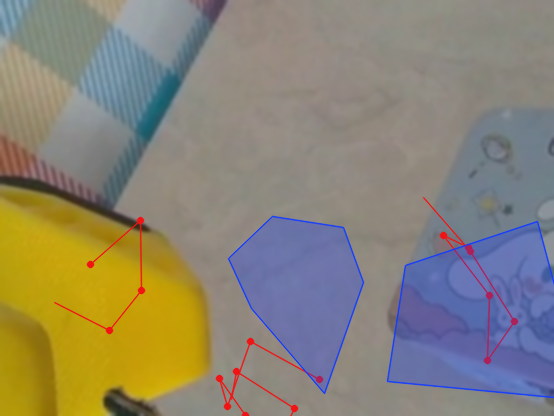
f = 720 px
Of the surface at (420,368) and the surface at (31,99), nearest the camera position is the surface at (420,368).
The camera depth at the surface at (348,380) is 17.3 in.
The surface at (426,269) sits 13.6 in from the camera.
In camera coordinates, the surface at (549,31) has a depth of 18.8 in.
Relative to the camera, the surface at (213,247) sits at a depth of 23.8 in.
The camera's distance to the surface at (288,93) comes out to 25.4 in.
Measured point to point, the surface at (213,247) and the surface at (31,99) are 12.1 in apart.
